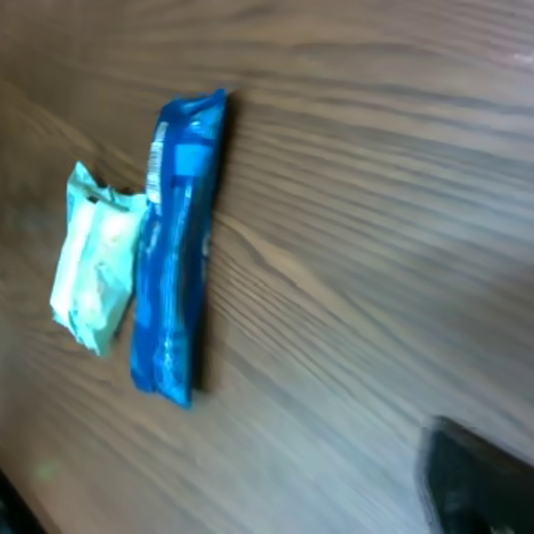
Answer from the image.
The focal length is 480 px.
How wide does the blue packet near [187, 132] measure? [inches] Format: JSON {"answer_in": 1.6}
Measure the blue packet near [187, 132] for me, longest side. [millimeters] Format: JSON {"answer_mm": 181}
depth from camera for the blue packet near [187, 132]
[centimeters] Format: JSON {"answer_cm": 26.9}
